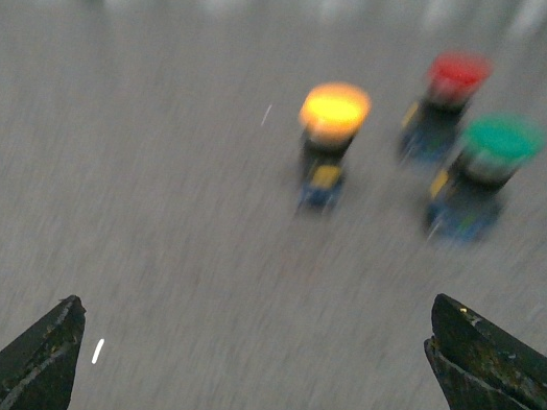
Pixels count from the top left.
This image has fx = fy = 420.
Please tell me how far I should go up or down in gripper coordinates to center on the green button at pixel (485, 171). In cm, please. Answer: 2.0 cm down
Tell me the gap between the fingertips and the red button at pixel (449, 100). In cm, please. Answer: 26.4 cm
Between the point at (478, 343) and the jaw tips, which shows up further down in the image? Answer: the point at (478, 343)
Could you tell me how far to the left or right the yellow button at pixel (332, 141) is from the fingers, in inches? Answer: 2.5 in right
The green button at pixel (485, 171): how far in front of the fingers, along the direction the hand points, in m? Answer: 0.124 m
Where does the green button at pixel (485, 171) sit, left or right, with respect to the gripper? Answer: right
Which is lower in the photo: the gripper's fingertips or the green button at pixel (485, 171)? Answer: the gripper's fingertips
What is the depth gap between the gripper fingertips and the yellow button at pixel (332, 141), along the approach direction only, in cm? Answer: 16.3 cm
